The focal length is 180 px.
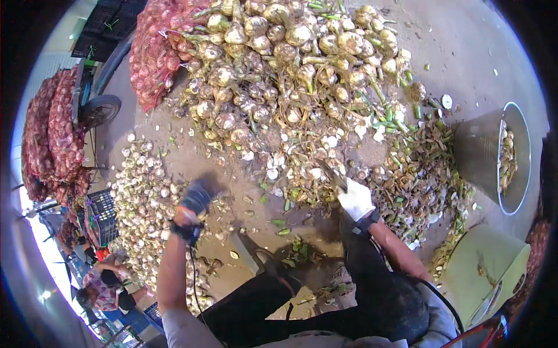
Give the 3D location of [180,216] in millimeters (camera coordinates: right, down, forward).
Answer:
(-231, 87, 351)

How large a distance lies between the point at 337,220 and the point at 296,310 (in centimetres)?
54.7

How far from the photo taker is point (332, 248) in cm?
62.0

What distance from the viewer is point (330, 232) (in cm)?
61.0

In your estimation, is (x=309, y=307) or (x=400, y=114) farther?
(x=309, y=307)

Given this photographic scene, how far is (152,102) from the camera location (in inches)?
25.26

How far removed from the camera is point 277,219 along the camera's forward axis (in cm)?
64.6

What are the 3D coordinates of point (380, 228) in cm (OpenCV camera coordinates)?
(24.4, 12.5, 38.9)

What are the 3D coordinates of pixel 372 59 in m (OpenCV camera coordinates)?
(0.265, -0.351, 0.390)

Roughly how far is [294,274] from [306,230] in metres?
0.221

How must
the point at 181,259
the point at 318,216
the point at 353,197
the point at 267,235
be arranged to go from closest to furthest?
1. the point at 181,259
2. the point at 353,197
3. the point at 318,216
4. the point at 267,235

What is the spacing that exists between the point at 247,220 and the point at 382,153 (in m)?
0.551

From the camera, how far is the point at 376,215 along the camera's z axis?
408mm

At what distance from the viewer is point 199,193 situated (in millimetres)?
396

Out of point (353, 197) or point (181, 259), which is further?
point (353, 197)

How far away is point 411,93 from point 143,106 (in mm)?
1169

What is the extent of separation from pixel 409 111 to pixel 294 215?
557mm

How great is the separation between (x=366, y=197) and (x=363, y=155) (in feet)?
0.558

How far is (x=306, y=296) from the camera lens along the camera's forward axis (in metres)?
0.682

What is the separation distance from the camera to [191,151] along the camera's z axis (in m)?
0.704

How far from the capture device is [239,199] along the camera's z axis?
0.673m

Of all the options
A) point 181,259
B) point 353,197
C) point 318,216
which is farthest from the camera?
point 318,216
